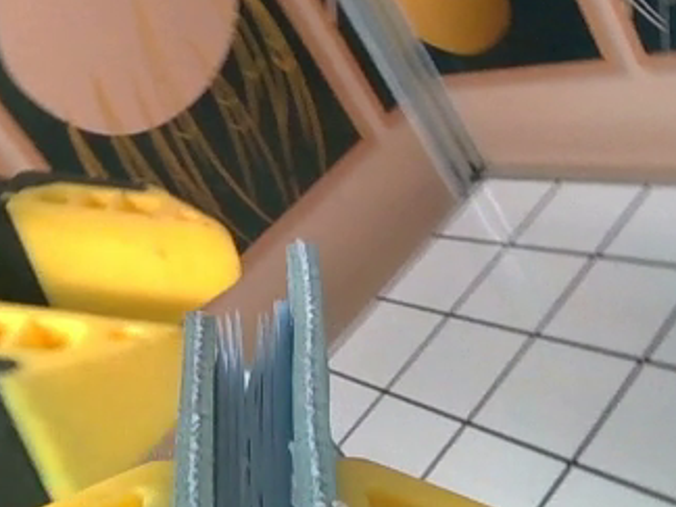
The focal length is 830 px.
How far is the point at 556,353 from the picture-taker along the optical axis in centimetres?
70.0

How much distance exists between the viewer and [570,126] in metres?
0.89

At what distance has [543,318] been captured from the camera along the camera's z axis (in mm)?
740

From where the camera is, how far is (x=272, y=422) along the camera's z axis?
8.6cm

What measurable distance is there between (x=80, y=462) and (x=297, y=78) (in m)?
0.77

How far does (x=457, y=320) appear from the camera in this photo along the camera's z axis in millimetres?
795

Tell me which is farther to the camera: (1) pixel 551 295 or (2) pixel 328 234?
(2) pixel 328 234

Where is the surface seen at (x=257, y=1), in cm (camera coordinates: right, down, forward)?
(-8.4, -26.6, 85.0)

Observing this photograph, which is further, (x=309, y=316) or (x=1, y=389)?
(x=1, y=389)

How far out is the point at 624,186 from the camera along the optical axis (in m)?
0.82

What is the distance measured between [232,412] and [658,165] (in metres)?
0.81

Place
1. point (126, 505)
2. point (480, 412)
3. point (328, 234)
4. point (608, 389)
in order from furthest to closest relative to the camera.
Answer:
point (328, 234) > point (480, 412) > point (608, 389) > point (126, 505)

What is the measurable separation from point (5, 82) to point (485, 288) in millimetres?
486

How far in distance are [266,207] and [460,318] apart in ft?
0.77

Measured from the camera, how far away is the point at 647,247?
0.74 meters

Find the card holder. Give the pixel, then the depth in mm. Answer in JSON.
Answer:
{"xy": [247, 382], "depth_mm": 91}

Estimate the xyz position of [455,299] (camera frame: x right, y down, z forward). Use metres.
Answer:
(0.111, 0.043, 0.820)

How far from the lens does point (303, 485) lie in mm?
74
